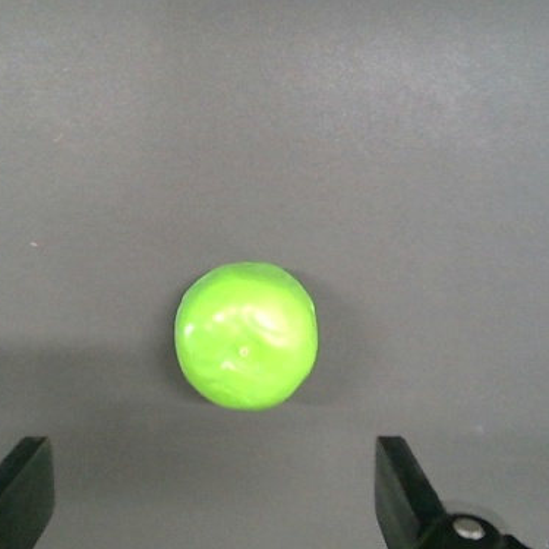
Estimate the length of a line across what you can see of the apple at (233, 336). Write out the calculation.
Physical span ≈ 7.4 cm
Opposite edges: (173, 336), (318, 336)
Span in the image = 318 − 173 = 145 px
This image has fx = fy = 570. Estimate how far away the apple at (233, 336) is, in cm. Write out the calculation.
Distance = focal length × physical span ÷ span in the image = 570 × 7.4 ÷ 145 = 29.1 cm
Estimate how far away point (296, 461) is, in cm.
34.8
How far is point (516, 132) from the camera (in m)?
0.328
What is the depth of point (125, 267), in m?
0.340
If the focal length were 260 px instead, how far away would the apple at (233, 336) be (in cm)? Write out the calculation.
Distance = focal length × physical span ÷ span in the image = 260 × 7.4 ÷ 145 = 13.3 cm
